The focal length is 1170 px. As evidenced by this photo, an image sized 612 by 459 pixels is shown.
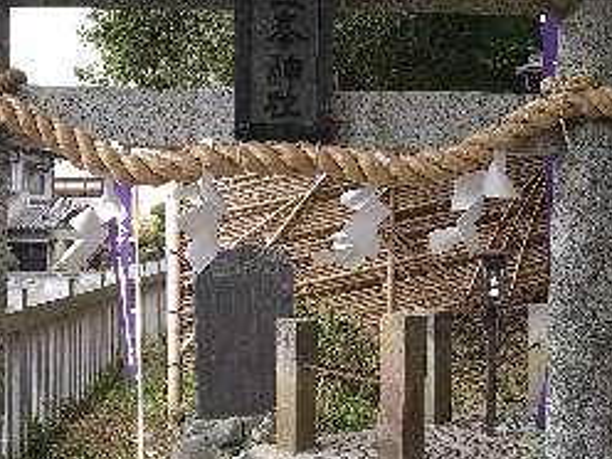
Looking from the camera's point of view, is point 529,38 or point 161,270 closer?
point 529,38

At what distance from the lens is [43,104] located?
3376 mm

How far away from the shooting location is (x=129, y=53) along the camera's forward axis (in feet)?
45.2

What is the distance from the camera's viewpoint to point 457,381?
40.6ft

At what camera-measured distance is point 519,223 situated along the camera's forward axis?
13727 mm

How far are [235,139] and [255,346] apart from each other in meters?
6.81

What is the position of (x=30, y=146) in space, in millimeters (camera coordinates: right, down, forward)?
(-807, -243, 3396)

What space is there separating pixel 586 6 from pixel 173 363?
800 centimetres

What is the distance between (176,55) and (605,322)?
10.7m

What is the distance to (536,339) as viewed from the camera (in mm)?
9586

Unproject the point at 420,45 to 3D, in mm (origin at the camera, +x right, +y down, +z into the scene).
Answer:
(1332, -2145, 13895)

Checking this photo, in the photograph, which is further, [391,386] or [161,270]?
[161,270]

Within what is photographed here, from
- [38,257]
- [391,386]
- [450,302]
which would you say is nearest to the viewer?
[391,386]

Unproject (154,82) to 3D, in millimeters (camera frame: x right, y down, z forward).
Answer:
(-1788, -1723, 13730)

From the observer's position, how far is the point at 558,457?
11.5 ft

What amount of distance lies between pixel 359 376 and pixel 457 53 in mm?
5805

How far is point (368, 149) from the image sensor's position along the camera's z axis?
353 centimetres

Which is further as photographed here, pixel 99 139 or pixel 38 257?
pixel 38 257

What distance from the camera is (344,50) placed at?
13.2 metres

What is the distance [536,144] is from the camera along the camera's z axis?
3.50 m

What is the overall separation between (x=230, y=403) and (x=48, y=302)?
230 centimetres

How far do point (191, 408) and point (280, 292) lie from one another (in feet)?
4.94

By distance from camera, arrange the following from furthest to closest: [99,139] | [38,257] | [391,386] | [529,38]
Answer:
[38,257] → [529,38] → [391,386] → [99,139]
